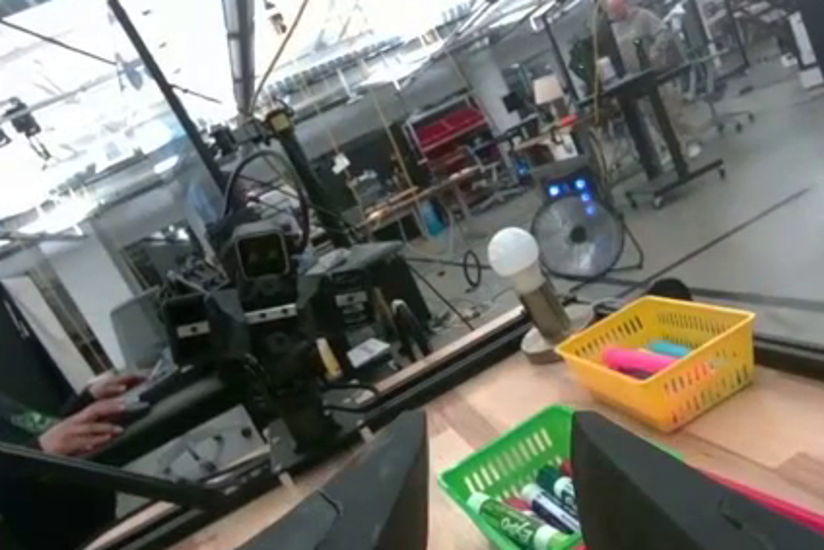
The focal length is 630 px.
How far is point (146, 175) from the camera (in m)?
4.053
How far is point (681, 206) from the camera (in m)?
4.293
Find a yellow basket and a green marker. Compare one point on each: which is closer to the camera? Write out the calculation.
Yellow basket: at (667, 397), depth ≈ 46.4 cm
Green marker: at (535, 535), depth ≈ 39.9 cm
Comparison: 39.9 < 46.4
Answer: green marker
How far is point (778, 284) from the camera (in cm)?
264.2
